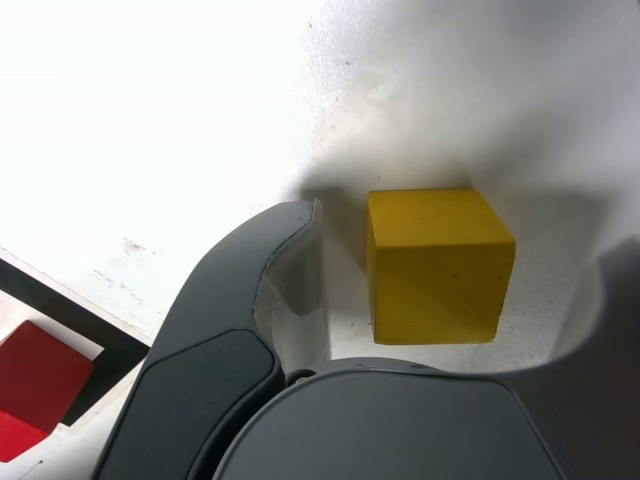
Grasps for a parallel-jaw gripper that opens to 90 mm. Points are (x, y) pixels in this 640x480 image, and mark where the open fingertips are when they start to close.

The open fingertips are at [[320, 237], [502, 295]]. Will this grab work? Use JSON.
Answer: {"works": true}

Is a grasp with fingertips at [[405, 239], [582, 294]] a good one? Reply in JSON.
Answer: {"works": false, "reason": "finger_hits_object"}

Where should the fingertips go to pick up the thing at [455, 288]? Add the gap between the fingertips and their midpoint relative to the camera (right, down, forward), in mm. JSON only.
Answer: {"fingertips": [[360, 315], [506, 149]], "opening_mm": 84, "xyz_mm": [40, 1, 145]}

